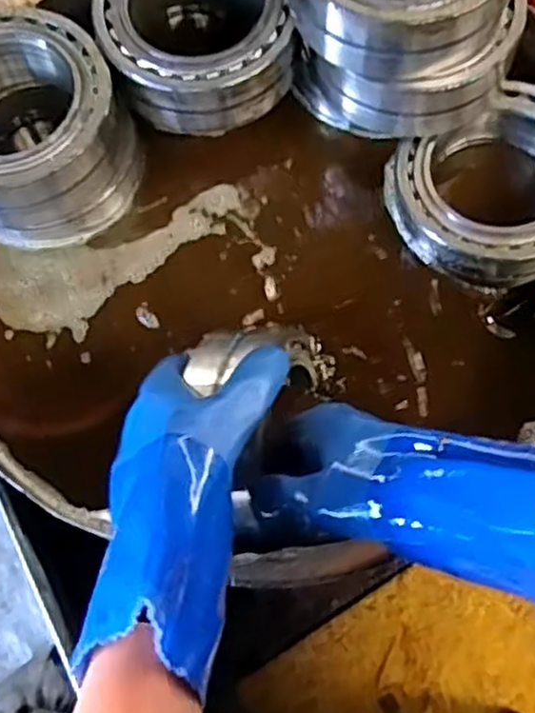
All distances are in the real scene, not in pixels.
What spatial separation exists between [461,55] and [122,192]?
28.5cm

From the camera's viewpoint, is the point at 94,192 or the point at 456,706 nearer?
the point at 94,192

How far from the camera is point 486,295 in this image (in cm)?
58.3

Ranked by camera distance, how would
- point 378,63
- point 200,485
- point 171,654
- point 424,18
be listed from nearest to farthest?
point 171,654 < point 200,485 < point 424,18 < point 378,63

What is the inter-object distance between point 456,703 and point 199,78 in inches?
25.66

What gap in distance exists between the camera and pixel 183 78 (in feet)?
1.780

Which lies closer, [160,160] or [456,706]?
[160,160]

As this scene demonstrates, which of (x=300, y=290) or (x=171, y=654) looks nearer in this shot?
(x=171, y=654)

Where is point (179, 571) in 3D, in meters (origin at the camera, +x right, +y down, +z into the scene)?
(-0.042, 0.103, 0.353)

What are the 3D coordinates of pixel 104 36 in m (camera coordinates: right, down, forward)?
(-0.123, -0.241, 0.552)

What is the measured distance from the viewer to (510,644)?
782 millimetres

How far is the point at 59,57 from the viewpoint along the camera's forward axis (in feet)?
1.806

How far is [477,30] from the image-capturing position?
54.2cm

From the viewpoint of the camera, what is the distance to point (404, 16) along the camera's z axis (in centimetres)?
48.8

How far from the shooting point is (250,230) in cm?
59.7

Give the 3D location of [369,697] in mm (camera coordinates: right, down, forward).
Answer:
(105, 349, 756)

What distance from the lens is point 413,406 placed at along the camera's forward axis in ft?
1.811

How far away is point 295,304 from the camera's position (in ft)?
1.906

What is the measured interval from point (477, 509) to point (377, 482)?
0.172ft

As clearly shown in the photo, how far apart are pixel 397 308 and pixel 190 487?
10.28 inches

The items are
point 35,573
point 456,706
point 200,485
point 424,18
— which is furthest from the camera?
point 456,706

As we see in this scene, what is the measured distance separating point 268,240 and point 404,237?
109mm

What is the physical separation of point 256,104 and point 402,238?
16.0 cm
